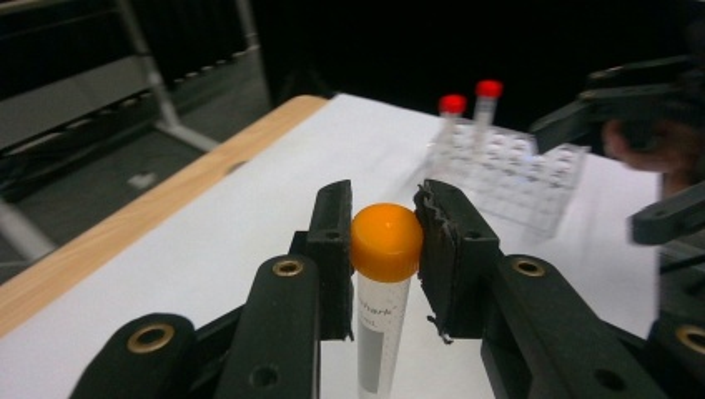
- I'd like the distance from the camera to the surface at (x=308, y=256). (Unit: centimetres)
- Estimated at 7.6 cm.
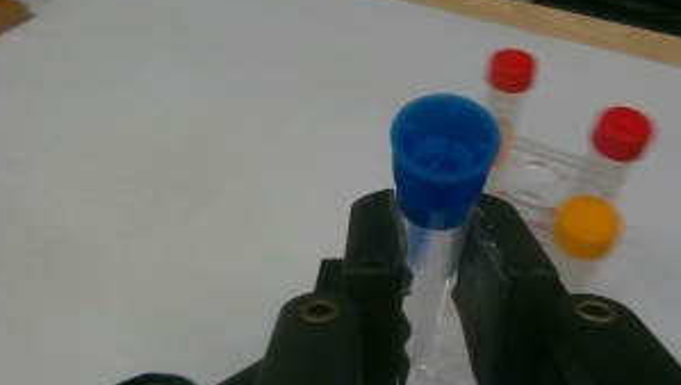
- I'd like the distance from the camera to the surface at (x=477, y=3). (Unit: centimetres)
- Estimated at 54.6 cm.
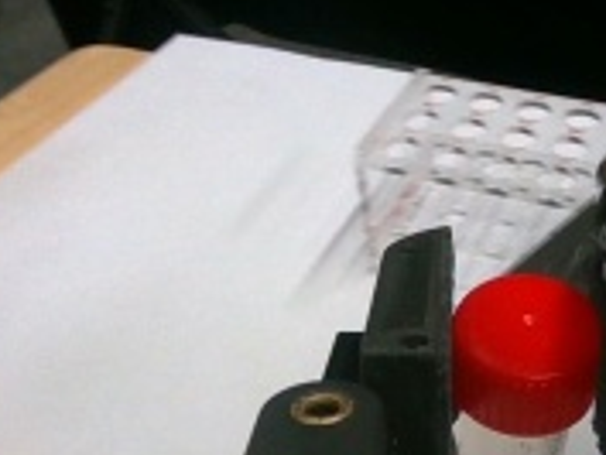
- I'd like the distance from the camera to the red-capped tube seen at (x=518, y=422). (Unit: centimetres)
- Estimated at 9.2 cm.
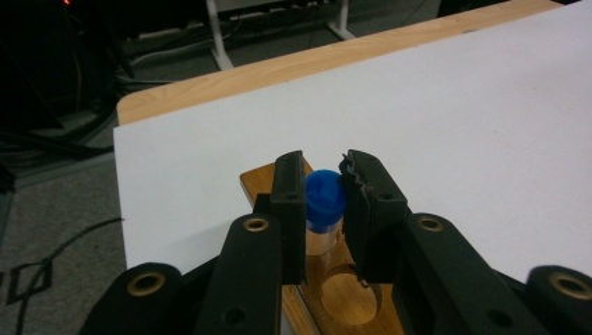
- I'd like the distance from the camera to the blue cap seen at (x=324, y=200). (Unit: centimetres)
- Estimated at 9.0 cm.
